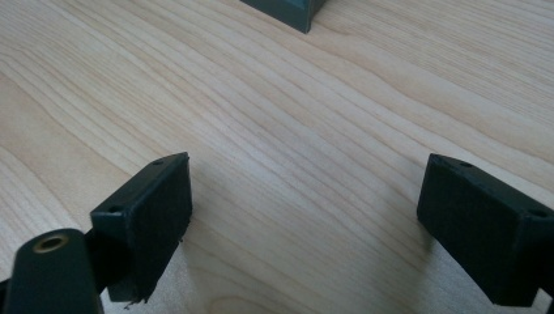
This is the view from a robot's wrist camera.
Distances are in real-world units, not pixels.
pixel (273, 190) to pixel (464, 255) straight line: 2.4 in
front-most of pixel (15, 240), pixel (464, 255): Pixel (464, 255)
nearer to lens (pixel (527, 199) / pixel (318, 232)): Pixel (527, 199)
